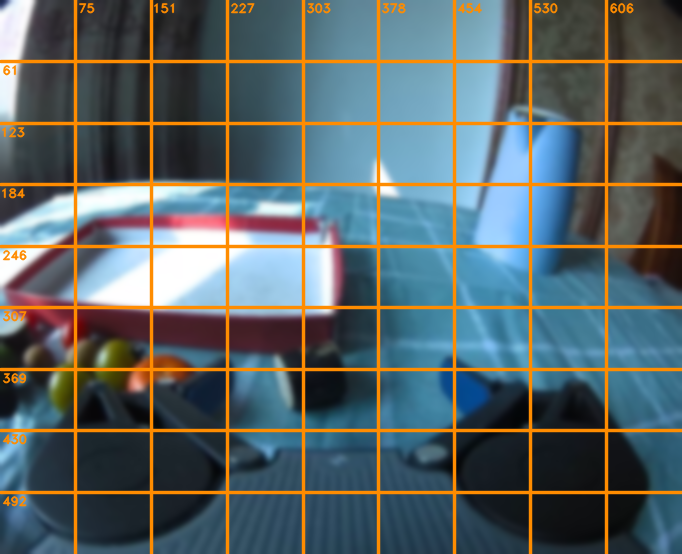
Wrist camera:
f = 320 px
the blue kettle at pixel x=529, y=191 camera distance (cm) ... 36.2
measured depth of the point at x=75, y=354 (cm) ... 14.8
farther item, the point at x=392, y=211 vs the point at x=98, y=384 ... point at x=392, y=211
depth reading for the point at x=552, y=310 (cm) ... 30.0
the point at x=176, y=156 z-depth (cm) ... 120.9
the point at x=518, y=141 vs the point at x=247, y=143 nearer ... point at x=518, y=141
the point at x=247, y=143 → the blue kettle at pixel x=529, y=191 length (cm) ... 112.1
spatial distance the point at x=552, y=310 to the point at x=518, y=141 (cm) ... 22.8
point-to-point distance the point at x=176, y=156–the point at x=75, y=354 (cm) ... 134.6
